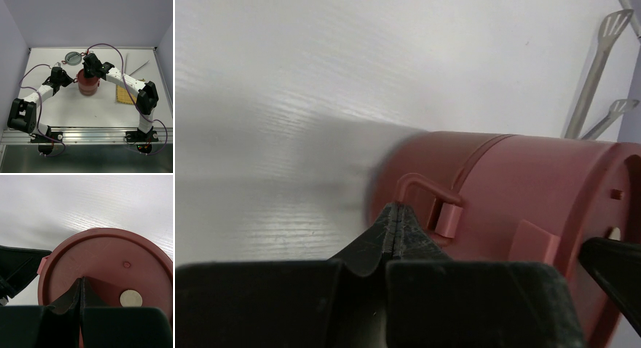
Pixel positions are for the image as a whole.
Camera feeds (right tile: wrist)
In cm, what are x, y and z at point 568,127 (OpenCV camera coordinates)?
(26.2, -8.4, 46.7)

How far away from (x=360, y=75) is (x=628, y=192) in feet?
0.667

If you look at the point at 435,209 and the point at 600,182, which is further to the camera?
the point at 435,209

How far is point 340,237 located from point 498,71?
25.2 centimetres

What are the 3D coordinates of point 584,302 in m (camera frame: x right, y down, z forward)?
(0.105, 0.075, 0.170)

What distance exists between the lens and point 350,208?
0.233 metres

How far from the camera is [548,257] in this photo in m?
0.115

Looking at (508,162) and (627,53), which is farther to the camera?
(627,53)

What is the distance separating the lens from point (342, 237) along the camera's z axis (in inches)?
9.17

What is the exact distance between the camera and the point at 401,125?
25.1 cm

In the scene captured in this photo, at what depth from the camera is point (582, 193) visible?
0.404 ft

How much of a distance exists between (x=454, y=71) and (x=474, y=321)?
0.282 meters

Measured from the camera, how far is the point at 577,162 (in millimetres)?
137

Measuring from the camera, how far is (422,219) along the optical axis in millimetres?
166

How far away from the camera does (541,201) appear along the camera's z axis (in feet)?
0.433

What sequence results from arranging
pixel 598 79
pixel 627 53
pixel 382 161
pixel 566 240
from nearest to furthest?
1. pixel 566 240
2. pixel 382 161
3. pixel 598 79
4. pixel 627 53

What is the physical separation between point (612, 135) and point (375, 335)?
0.732m

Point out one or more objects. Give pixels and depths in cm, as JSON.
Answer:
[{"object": "small side clasp", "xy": [431, 189], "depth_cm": 15.5}]
